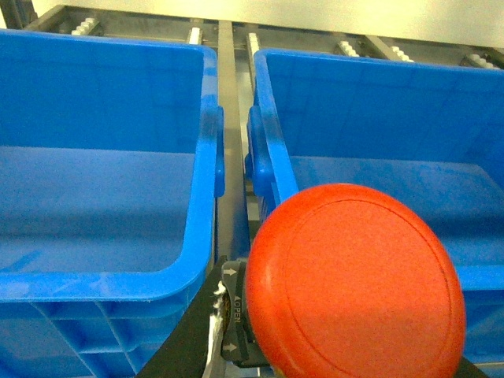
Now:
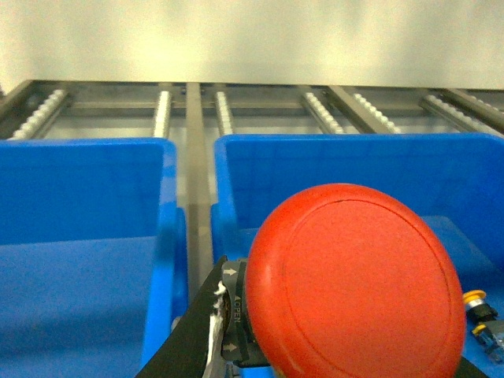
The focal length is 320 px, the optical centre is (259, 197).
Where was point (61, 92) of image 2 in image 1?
[92, 20]
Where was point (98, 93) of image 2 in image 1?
[128, 25]
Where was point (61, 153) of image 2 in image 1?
[102, 51]
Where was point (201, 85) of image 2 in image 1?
[233, 24]
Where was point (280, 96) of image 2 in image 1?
[314, 43]
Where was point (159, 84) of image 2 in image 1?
[190, 20]
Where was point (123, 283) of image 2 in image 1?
[154, 190]
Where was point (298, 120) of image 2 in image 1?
hidden
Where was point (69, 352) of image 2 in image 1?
[104, 242]
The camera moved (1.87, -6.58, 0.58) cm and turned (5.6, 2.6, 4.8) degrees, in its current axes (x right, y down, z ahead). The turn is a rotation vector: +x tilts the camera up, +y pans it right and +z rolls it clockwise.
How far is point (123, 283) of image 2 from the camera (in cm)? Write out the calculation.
In image 1: (154, 190)
Lens distortion: small
With the camera's turn undone = (154, 190) rotated by (-5.6, -2.6, -4.8) degrees = (138, 231)
Shift in y = 231 − 283 = -52 px
Pixels from centre = 231 − 197 = 34 px
Depth = (focal length × move down − pixels from centre × move ahead) ÷ shift = (320 × (-6.58) − 34 × 0.58) ÷ (-52) = (-2105.6 − 19.72) ÷ (-52) = -2125.32 ÷ (-52) = 40.9 cm
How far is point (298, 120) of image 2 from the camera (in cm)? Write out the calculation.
In image 1: hidden, so can't triangulate
Estimated depth ≈ 104.4 cm
